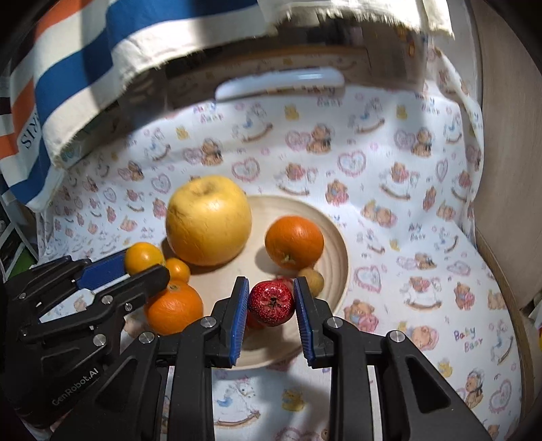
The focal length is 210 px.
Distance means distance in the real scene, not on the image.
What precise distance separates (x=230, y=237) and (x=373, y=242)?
158 mm

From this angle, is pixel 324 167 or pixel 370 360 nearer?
pixel 370 360

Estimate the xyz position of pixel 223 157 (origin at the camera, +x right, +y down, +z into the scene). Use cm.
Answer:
(-5.9, -8.8, 24.4)

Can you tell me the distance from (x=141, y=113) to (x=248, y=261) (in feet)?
0.83

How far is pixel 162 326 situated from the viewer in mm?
123

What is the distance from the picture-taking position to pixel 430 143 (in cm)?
18.2

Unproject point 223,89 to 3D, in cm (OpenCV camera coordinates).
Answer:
(-5.2, -15.4, 18.8)

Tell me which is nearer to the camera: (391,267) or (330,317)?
(330,317)

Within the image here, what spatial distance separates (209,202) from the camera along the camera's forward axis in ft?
0.55

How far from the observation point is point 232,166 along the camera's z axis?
0.25 metres

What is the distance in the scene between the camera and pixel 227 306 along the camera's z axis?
9.2 centimetres

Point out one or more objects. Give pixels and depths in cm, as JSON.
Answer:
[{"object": "big yellow pomelo", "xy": [208, 221], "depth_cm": 16.5}, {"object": "red bumpy fruit", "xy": [271, 303], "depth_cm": 11.2}, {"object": "small citrus", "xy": [178, 270], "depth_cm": 18.1}, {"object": "bear-print cloth", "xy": [407, 210], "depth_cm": 21.6}, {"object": "small brown fruit", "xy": [313, 279], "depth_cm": 15.4}]

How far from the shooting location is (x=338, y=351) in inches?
2.48

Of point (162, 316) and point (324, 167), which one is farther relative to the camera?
point (324, 167)

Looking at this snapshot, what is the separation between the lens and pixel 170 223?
0.17 metres

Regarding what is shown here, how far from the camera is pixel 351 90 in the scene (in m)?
0.17

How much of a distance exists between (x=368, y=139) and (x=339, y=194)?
0.08 metres

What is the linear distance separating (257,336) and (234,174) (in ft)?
0.64
